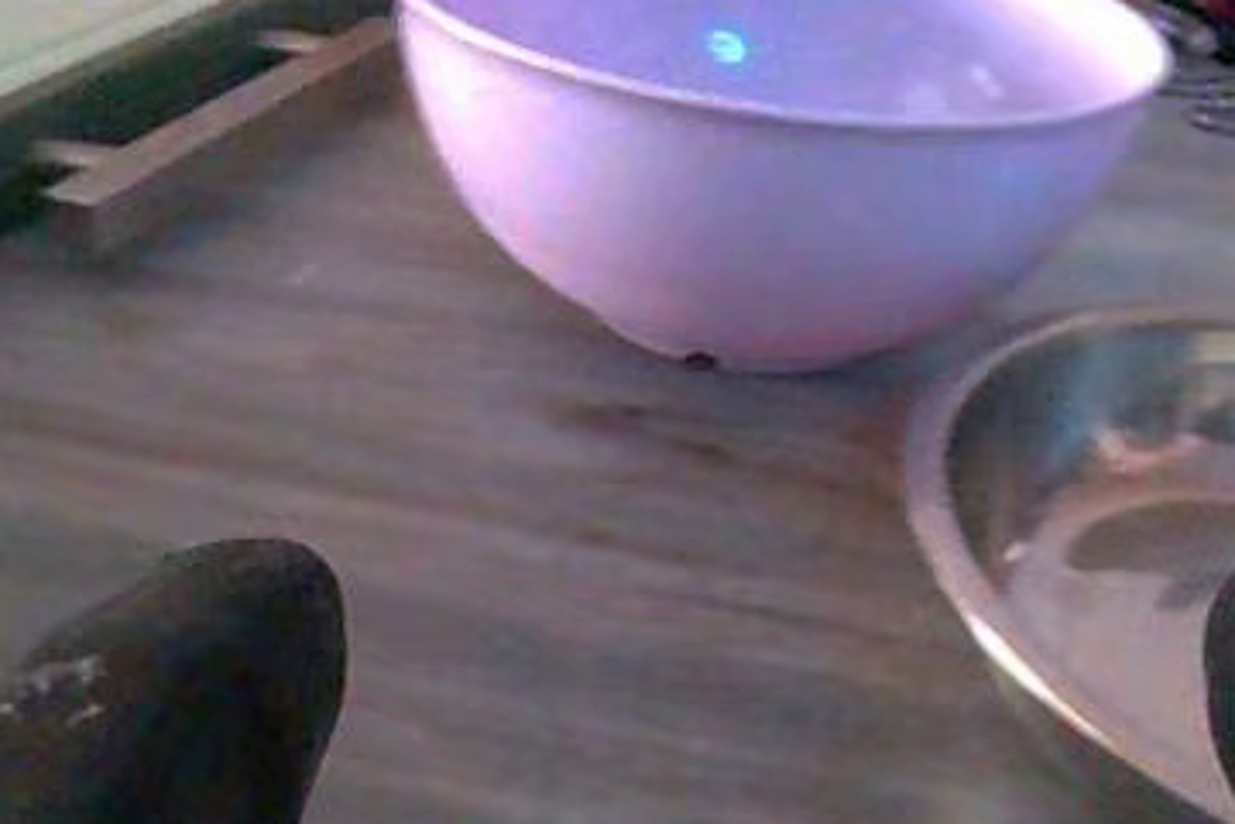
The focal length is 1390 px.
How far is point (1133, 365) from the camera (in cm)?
22.9
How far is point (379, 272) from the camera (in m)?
0.276
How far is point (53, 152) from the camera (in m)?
0.275
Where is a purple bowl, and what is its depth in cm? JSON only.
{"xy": [773, 135], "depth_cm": 19.5}
